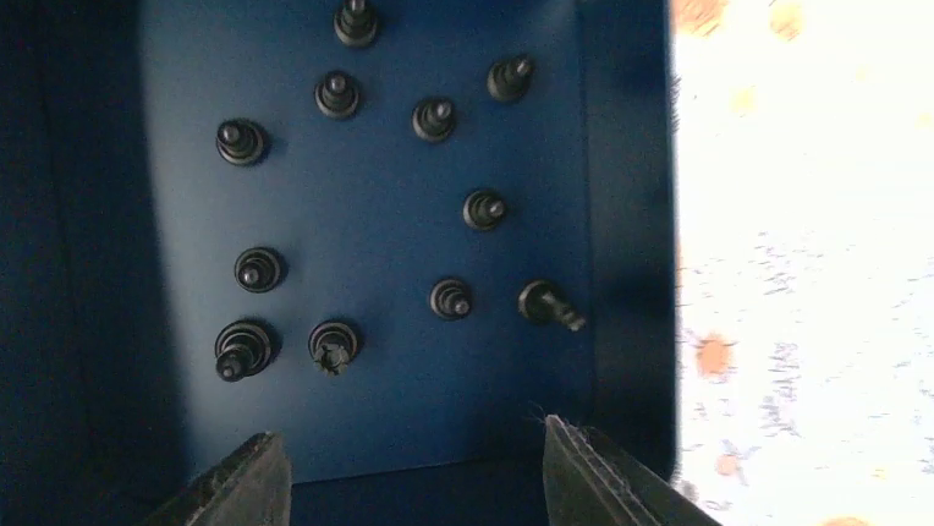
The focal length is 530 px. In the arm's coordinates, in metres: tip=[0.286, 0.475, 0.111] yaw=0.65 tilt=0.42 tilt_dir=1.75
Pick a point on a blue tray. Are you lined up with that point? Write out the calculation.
Blue tray: pixel (44, 283)
Going straight down, the gripper lands at: (378, 349)
Gap right in the picture ≈ -0.102 m
Gap up in the picture ≈ 0.029 m
Picture right, in the arm's axes = (cos(yaw), sin(yaw)) = (cos(0.65), sin(0.65)) = (0.796, 0.605)
Picture up, in the arm's axes = (-sin(yaw), cos(yaw)) = (-0.605, 0.796)
Move = gap right · picture right + gap up · picture up = -0.102 · (0.796, 0.605) + 0.029 · (-0.605, 0.796) = (-0.099, -0.039) m
Goal = tip + move = (0.286, 0.475) + (-0.099, -0.039) = (0.187, 0.436) m
Length of the move = √((-0.099)² + (-0.039)²) = 0.106 m
Lined up (within 0.02 m)? 0.106 ≥ 0.02, so no
